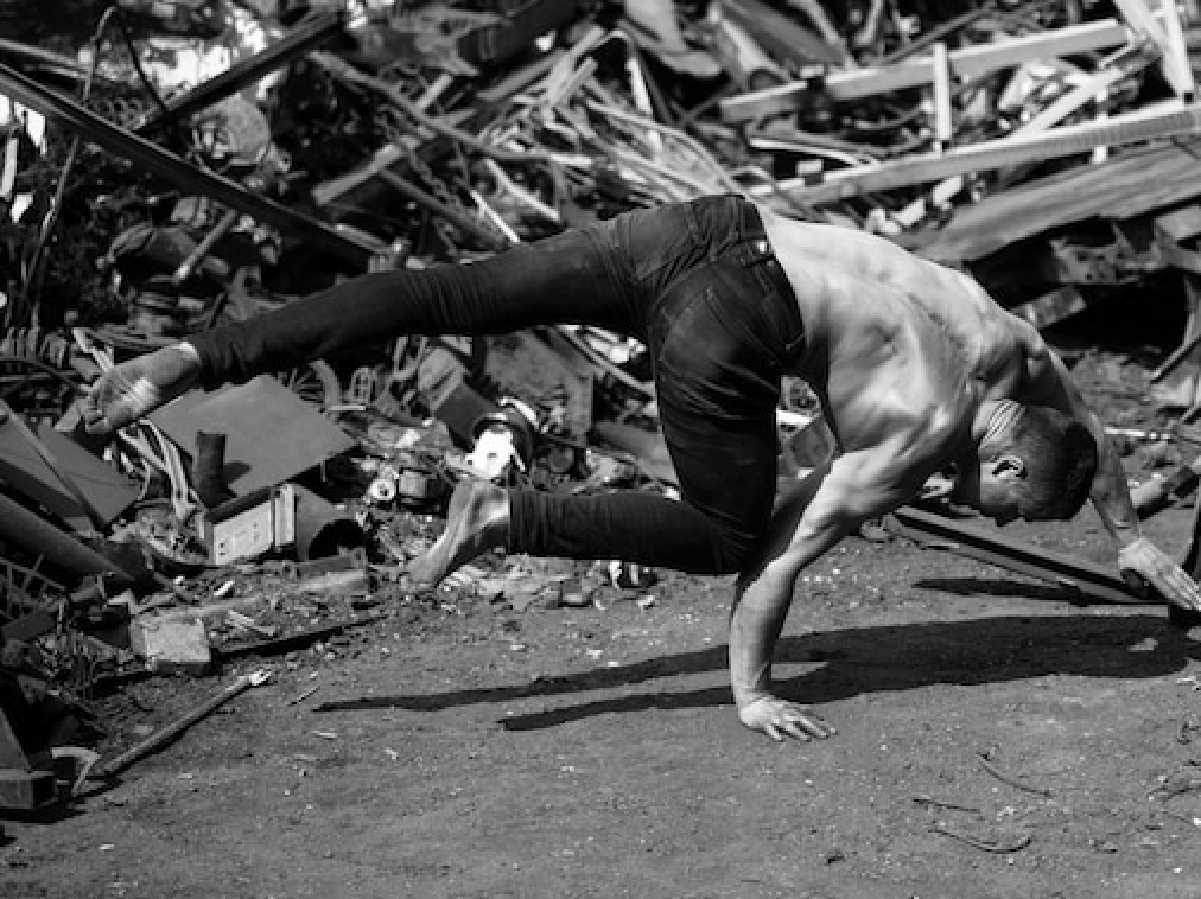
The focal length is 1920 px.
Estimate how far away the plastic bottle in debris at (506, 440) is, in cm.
832.8
